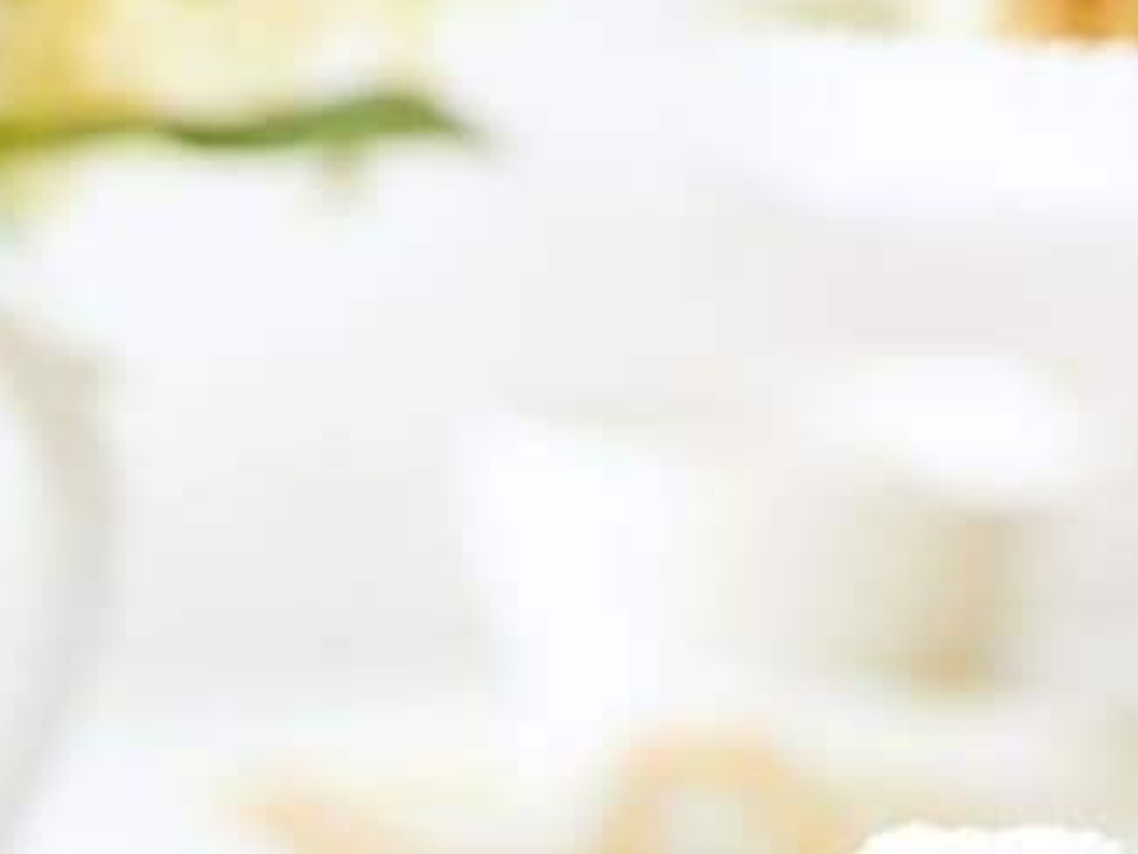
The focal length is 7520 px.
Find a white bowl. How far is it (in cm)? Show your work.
Location: (761, 537)
Endpoints: (474, 586), (1069, 488)
Apparent size = sqrt((1069 - 474)^2 + (586 - 488)^2) = 603 px
Physical size ≈ 9.7 cm
Distance = focal length * physical size / apparent size = 7520 * 9.7 / 603 = 121.0 cm
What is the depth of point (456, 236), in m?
1.360
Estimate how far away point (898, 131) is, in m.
0.963
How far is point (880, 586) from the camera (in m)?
1.205
